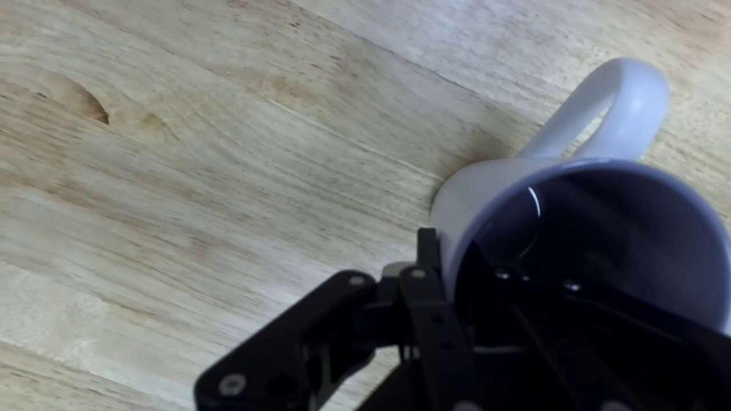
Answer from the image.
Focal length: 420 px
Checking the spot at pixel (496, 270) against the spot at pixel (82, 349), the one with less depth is the spot at pixel (496, 270).
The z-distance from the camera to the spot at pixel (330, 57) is 23.2 centimeters.
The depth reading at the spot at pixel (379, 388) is 8.7 centimeters.
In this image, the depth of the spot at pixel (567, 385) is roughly 7.6 centimeters.
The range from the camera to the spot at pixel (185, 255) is 25.3 centimeters.
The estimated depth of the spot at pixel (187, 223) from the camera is 24.9 centimeters.
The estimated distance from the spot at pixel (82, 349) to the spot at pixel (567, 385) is 29.2 centimeters.
